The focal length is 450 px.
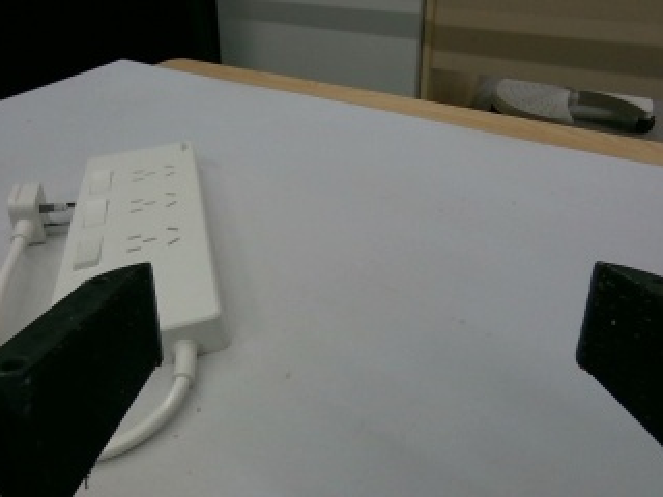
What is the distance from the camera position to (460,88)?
1750 millimetres

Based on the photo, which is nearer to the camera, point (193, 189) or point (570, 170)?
point (193, 189)

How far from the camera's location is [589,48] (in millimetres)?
1189

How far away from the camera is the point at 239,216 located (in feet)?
1.081

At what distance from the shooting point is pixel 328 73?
5.290 feet

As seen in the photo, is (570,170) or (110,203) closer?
(110,203)

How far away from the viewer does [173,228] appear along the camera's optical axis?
0.912 ft

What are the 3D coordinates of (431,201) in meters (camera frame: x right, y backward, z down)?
(0.074, -0.333, -0.034)

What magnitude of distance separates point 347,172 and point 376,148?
51 mm

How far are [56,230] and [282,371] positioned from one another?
8.61 inches

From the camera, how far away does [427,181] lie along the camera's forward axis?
35.6 centimetres

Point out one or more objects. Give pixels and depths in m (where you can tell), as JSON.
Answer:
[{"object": "cable", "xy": [1, 290]}, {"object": "plug", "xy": [27, 208], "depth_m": 0.295}]

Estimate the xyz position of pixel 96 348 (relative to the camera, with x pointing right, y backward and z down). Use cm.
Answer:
(-3.8, -7.2, 1.6)

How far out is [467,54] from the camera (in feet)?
4.456

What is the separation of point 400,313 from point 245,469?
11.2cm

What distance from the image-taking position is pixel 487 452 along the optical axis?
0.606 ft

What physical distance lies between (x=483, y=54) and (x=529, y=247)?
4.062 ft

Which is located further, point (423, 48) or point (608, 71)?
point (423, 48)
